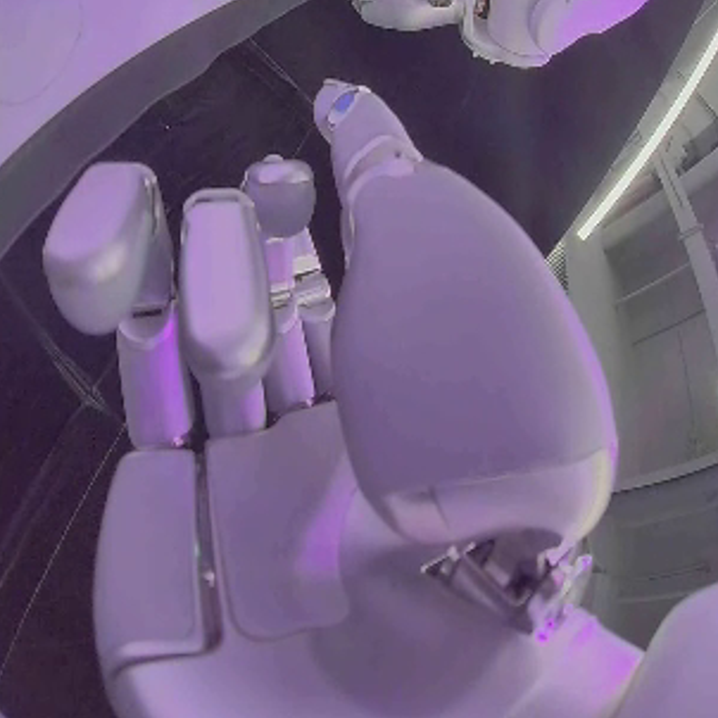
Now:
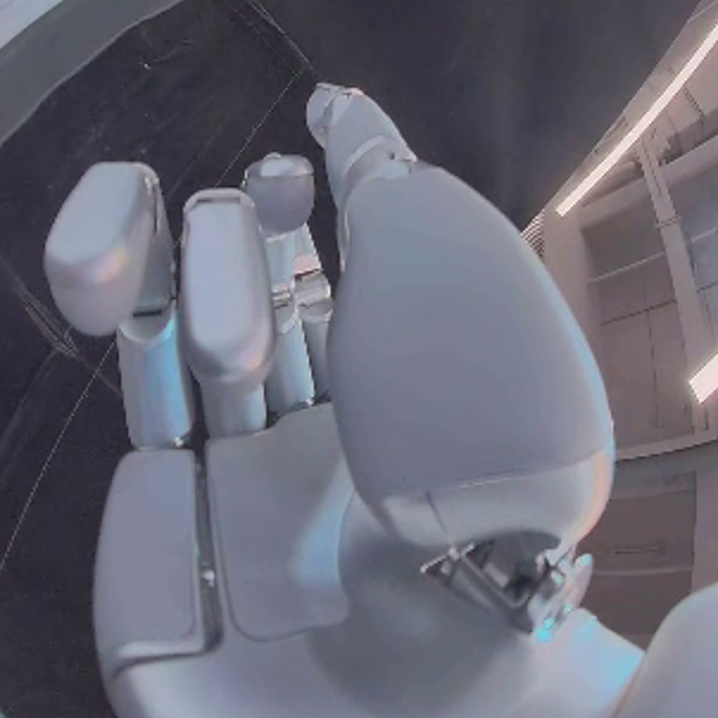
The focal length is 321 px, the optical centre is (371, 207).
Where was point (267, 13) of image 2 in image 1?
[281, 69]
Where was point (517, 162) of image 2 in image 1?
[534, 193]
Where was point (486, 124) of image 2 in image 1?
[501, 159]
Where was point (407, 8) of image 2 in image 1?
[416, 53]
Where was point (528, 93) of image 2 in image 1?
[541, 123]
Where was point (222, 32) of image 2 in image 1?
[239, 91]
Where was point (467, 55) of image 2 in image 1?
[477, 93]
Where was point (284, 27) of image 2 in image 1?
[298, 82]
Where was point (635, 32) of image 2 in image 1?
[641, 46]
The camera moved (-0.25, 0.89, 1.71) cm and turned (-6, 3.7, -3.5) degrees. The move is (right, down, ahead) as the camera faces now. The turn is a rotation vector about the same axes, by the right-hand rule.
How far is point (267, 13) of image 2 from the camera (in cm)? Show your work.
In image 1: (281, 69)
Lens distortion: too large to triangulate
Estimated depth ≈ 88.8 cm
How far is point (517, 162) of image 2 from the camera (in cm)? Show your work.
In image 1: (534, 193)
Lens distortion: too large to triangulate
Estimated depth ≈ 116.5 cm
